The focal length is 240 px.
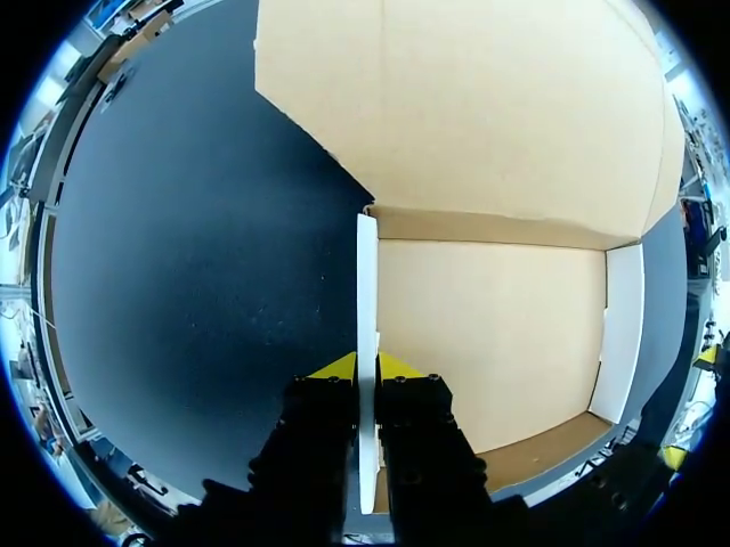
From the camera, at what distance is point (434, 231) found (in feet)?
0.378

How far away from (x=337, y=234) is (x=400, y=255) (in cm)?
3.3

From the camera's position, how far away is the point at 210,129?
121 millimetres

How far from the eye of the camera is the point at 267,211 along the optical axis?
0.118 metres

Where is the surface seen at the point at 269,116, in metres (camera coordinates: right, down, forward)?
(-0.062, -0.095, 0.122)

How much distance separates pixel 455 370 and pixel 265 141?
168 millimetres

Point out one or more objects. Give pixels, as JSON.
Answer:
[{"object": "upright white wall", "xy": [366, 286]}]

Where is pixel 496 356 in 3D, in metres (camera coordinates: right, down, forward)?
(0.071, 0.049, 0.113)

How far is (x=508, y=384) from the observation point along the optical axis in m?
0.112

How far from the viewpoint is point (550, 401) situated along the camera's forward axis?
110 millimetres

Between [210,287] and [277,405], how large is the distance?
2.98 inches

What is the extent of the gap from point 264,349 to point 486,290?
120 mm

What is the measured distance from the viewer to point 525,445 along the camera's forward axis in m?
0.104

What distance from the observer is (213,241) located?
11.7 centimetres

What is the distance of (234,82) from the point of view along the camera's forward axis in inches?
4.89
